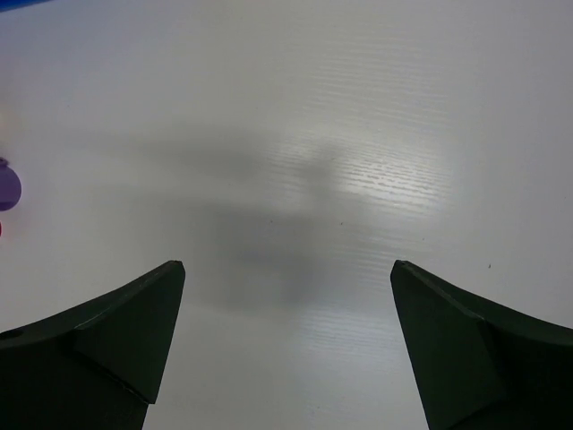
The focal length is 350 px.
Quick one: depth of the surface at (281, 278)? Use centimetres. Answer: The surface at (281, 278) has a depth from the camera of 26.9 centimetres.
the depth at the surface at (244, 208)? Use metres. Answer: From the lens, the surface at (244, 208) is about 0.265 metres away.
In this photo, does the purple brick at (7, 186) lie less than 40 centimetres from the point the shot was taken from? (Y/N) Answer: Y
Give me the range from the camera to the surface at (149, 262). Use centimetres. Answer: From the lens, the surface at (149, 262) is about 27.6 centimetres away.
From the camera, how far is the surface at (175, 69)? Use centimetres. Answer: Measured from the camera, the surface at (175, 69) is 25.7 centimetres away.
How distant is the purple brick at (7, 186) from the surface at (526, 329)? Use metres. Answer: The estimated distance from the purple brick at (7, 186) to the surface at (526, 329) is 0.331 metres.
